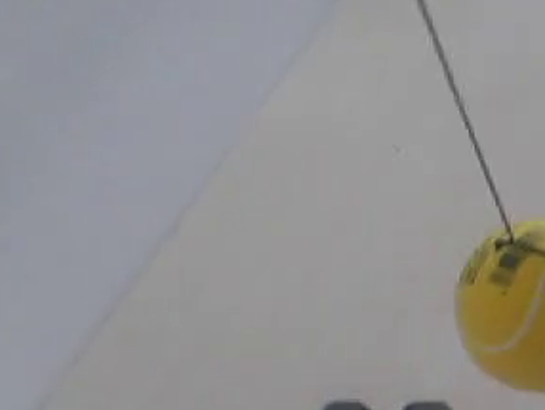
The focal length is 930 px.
what is distance of point <82, 389> to the camera
A rough figure will do. Write numbers in words.
=> sixty-six centimetres
Which is further into the scene, point <263, 195> or point <0, 205>?
=> point <263, 195>
how far point <122, 355> from point <214, 405>
A rough figure will do. Write numbers in words.
=> eleven centimetres
Estimate the distance from the camera to point <103, 153>. A rough figure will do. Write numbers in words.
=> seventy centimetres
Distance from camera: which is greater, point <122, 355> or point <303, 10>?
=> point <303, 10>
Camera distance of point <214, 405>? A rough figure will do. Write numbers in words.
=> fifty-nine centimetres
Checking: how far is point <0, 205> from point <263, 195>? A rough figure will do. Write numbers in words.
=> twenty centimetres
